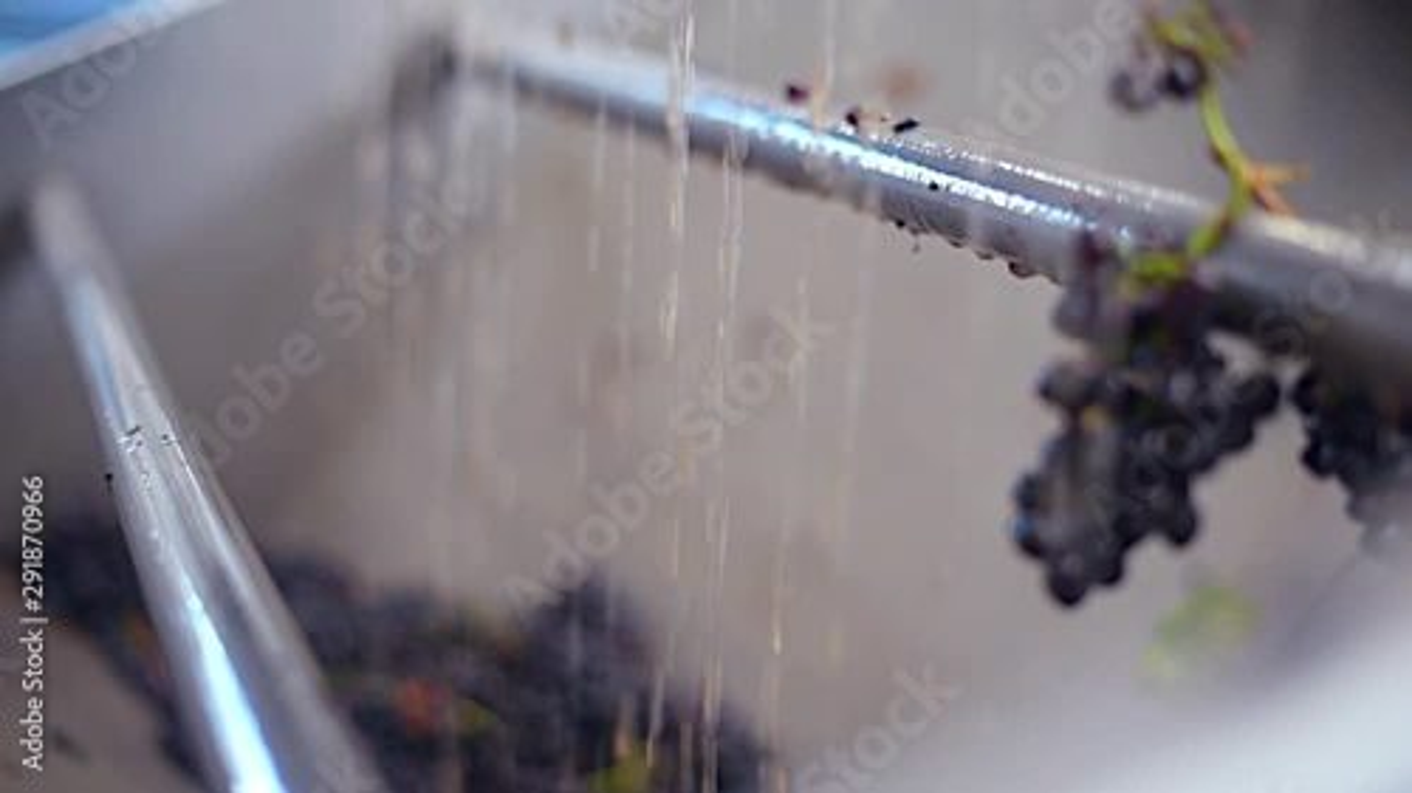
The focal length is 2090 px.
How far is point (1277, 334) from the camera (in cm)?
78.4
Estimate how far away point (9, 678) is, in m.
1.336
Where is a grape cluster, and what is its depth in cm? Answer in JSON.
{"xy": [1131, 424], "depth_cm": 86.1}
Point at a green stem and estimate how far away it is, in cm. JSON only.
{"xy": [1229, 165], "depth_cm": 92.7}
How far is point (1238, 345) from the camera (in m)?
0.825
